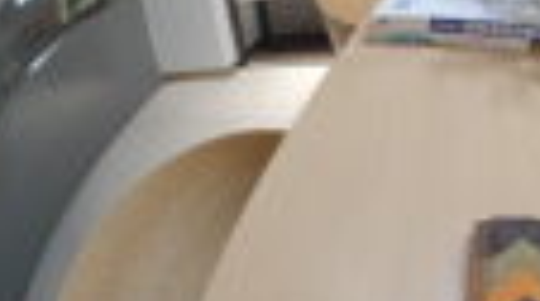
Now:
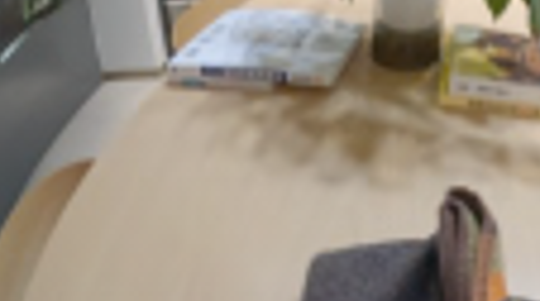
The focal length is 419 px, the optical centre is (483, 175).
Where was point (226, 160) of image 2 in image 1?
[531, 119]
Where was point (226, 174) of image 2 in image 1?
out of view
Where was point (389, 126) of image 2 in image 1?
out of view
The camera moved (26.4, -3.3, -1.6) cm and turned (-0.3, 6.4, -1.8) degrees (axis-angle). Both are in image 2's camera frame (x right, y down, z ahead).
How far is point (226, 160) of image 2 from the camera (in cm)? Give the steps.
Match in image 1: (531, 119)
Lens distortion: too large to triangulate
Estimated depth ≈ 36.9 cm
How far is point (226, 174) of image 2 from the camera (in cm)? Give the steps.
Match in image 1: out of view, so can't triangulate
Estimated depth ≈ 35.4 cm
